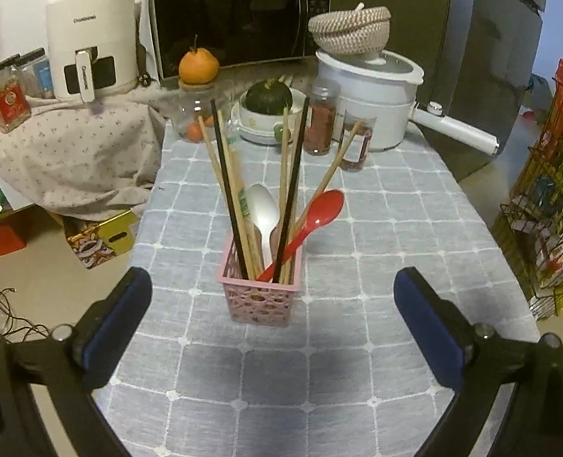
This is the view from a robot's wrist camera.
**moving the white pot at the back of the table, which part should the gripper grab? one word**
Handle

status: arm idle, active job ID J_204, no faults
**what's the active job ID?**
The active job ID is J_204.

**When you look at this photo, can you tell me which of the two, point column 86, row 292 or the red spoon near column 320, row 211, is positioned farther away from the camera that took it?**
point column 86, row 292

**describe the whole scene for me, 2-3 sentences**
A table with a grey-blue checked cloth has a pink basket of utensils standing near the middle. Jars, squash-like produce and a white pot are grouped at the back, with a dark appliance behind them. Two dark gripper fingers reach in from the lower left and right.

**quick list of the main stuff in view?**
A basket of chopsticks and spoons, a white pot with a woven basket on top, some jars, a dark green squash and an orange pumpkin-like item on a checked tablecloth.

